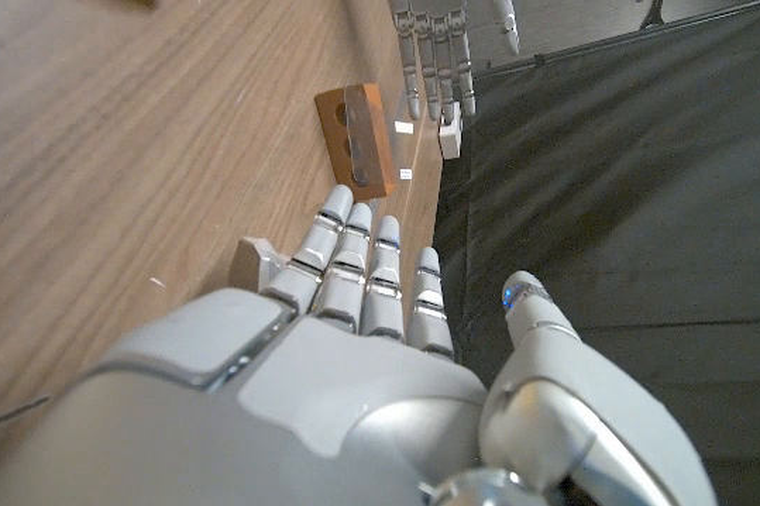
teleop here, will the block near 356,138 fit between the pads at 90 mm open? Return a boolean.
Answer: true
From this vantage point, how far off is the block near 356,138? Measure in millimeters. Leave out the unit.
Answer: 309
